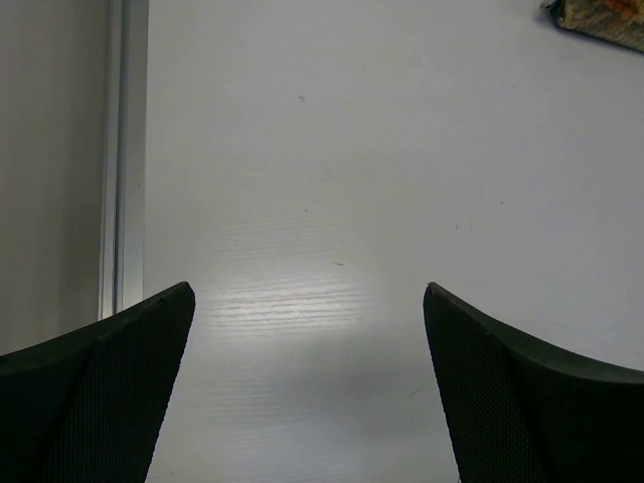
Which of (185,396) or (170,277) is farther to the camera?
(170,277)

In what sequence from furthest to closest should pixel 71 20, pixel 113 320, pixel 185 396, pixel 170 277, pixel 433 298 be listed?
pixel 71 20 → pixel 170 277 → pixel 185 396 → pixel 433 298 → pixel 113 320

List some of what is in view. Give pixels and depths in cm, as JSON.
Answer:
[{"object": "metal rail", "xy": [122, 152], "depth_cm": 37.4}]

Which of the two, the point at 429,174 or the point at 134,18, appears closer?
the point at 429,174

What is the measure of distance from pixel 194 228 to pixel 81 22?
254 millimetres

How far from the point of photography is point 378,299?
1.132ft

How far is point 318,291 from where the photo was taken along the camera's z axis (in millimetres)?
345

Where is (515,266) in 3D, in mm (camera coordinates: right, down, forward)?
(174, 19, 354)

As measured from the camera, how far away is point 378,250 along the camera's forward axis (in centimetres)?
35.4

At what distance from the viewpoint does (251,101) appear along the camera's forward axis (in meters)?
0.384

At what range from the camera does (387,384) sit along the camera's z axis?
330 mm

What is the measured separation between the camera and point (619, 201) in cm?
37.0

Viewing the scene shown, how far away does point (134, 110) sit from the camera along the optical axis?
38.1 cm

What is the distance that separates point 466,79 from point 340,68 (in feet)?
0.416

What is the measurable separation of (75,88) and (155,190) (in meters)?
0.137

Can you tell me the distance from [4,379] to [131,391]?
0.139 ft

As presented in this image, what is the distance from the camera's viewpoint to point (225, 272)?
347 mm

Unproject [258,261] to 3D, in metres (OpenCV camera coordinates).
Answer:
(-0.056, 0.014, 0.350)
